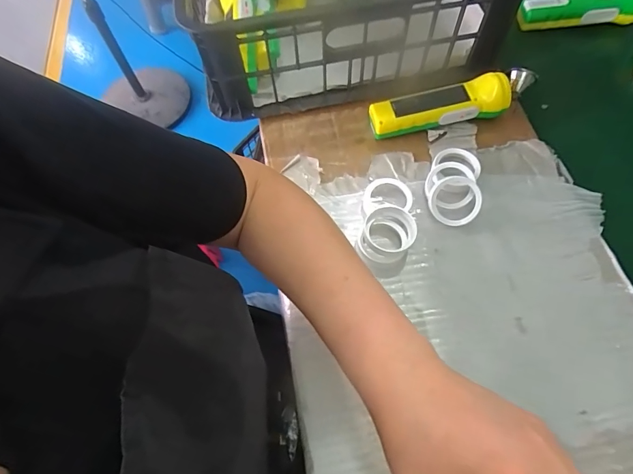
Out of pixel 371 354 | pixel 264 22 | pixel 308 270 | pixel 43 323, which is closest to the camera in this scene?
pixel 43 323

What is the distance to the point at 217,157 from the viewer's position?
1.011 feet

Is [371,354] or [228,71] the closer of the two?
[371,354]

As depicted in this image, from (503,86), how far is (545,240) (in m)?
0.185

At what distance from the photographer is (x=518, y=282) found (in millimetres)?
398

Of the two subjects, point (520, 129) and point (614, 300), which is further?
point (520, 129)

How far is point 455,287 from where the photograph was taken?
39.8 cm

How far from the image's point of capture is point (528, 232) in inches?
16.52

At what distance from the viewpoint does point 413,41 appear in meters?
0.466

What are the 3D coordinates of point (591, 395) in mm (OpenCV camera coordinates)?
(245, 142, 347)

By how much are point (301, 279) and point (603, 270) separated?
0.328 meters

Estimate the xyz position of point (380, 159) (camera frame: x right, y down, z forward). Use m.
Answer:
(0.078, -0.094, 0.470)

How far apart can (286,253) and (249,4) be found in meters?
0.373

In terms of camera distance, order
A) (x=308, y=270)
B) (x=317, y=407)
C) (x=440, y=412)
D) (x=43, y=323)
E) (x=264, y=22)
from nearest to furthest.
(x=43, y=323)
(x=440, y=412)
(x=308, y=270)
(x=317, y=407)
(x=264, y=22)

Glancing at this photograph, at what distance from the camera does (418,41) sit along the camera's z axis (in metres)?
0.469

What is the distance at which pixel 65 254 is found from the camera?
0.599ft

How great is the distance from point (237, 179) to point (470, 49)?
367mm

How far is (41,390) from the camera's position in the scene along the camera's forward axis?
0.159 metres

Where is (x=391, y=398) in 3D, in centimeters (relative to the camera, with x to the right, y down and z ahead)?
(4.1, 8.8, 21.2)

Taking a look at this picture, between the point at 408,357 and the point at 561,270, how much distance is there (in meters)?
0.266

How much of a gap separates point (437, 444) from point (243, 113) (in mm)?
427

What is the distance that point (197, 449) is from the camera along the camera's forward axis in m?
0.188

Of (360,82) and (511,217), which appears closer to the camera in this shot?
(511,217)
